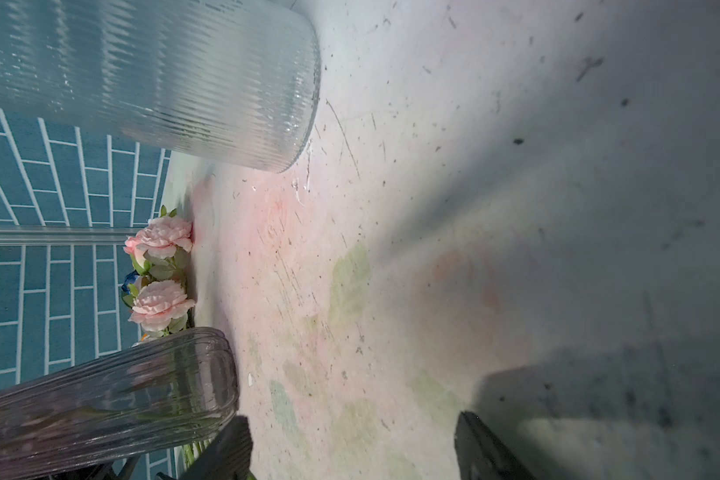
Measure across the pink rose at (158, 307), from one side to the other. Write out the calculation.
Real span ≈ 5.7 cm
Edges: (142, 288), (171, 321)
Span in the image = √((171 − 142)² + (321 − 288)²) = 44 px
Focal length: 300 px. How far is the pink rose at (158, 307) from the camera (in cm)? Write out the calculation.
Distance from the camera = focal length × real span ÷ span in the image = 300 × 5.7 ÷ 44 = 38.9 cm
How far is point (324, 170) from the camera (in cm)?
16.5
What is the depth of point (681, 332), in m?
0.06
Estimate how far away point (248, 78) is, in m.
0.15
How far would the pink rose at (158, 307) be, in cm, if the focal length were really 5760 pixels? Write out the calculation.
Distance from the camera = focal length × real span ÷ span in the image = 5760 × 5.7 ÷ 44 = 746.2 cm
